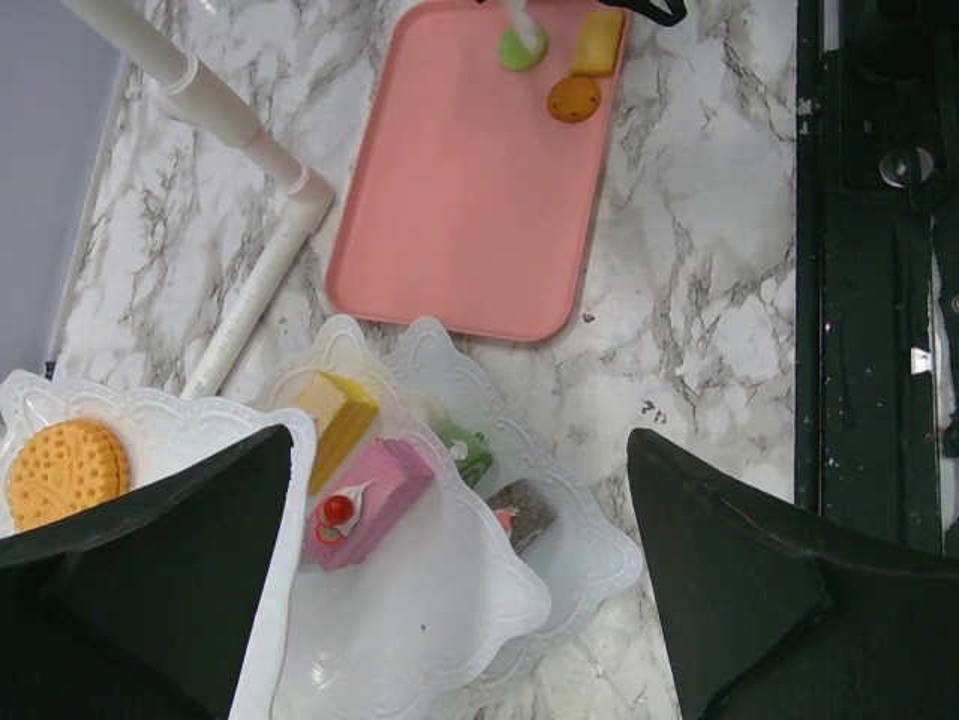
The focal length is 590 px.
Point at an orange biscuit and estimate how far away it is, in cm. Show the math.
Pixel: (71, 468)
Edges: (9, 490), (122, 446)
Size in pixels = √((122 − 9)² + (490 − 446)²) = 121 px
Real size ≈ 4.7 cm
Distance from the camera = focal length × real size / size in pixels = 590 × 4.7 / 121 = 22.9 cm
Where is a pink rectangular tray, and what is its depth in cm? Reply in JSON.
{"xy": [465, 231], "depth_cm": 48.7}
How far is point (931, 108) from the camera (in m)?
0.38
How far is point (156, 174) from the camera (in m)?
0.63
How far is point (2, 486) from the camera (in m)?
0.23
